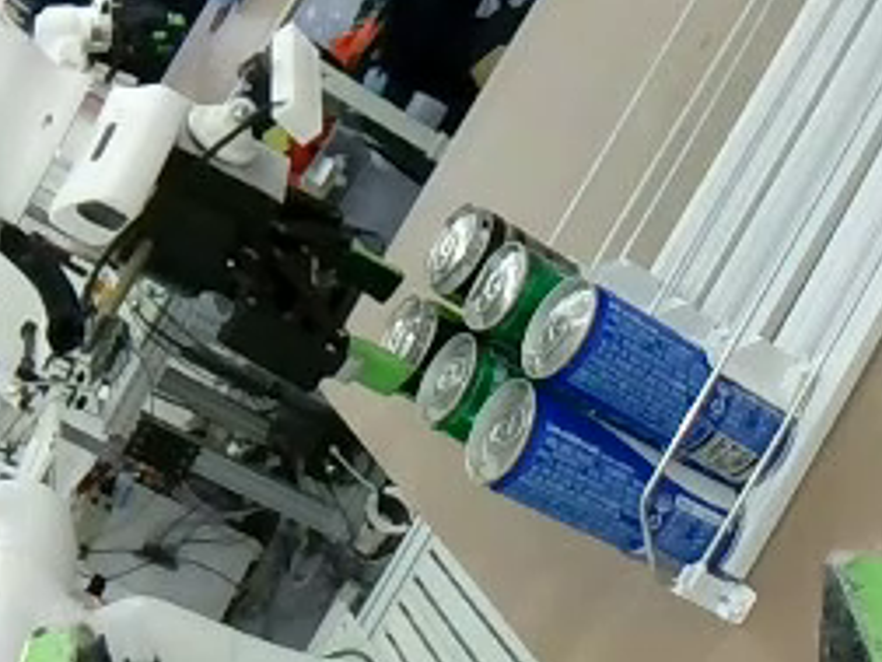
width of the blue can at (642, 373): 5.0 centimeters
